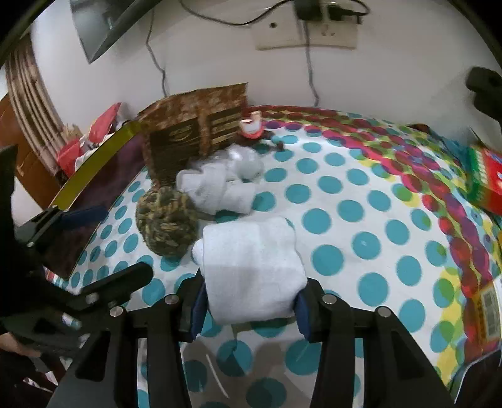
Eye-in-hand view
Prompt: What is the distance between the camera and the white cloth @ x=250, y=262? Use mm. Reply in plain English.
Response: It's about 91 mm away.

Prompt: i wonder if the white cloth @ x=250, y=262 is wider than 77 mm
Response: No

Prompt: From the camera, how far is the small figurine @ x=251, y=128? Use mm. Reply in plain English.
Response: I'd estimate 201 mm.

